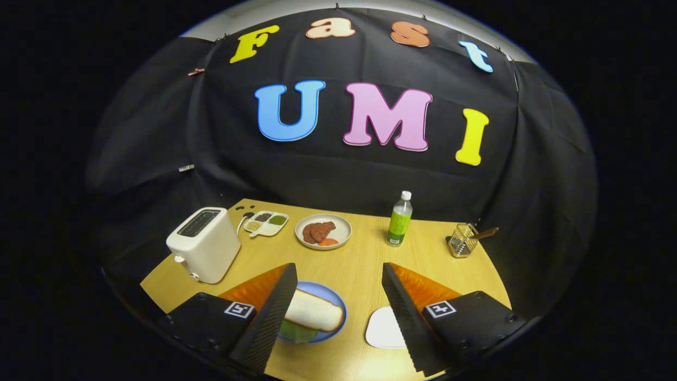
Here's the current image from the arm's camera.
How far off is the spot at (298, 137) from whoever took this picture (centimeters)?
roughly 70.7 cm
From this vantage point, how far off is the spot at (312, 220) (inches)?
roughly 26.3 in
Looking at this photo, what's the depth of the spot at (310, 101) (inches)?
roughly 25.0 in
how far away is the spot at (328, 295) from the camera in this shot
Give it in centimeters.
roughly 33.9 cm
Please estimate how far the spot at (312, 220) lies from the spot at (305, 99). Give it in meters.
roughly 0.564 m
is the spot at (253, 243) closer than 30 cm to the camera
no
